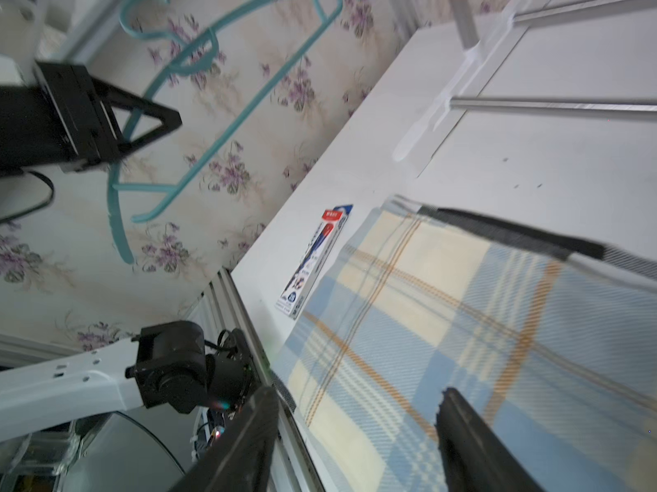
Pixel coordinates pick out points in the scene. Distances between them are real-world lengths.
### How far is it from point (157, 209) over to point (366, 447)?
543 mm.

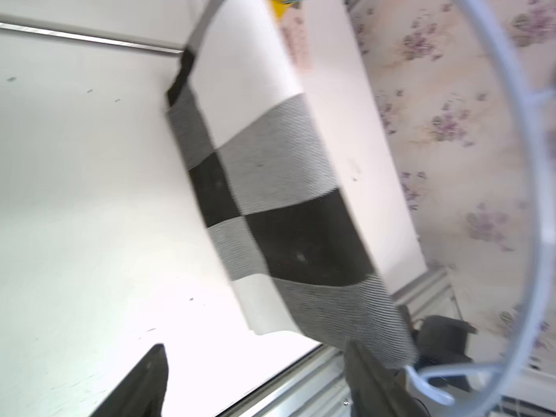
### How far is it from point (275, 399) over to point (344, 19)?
786 mm.

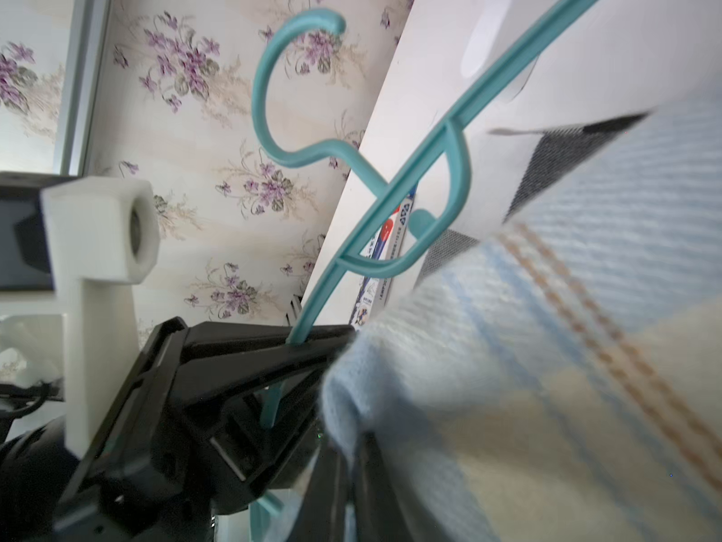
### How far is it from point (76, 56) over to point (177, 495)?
508 mm.

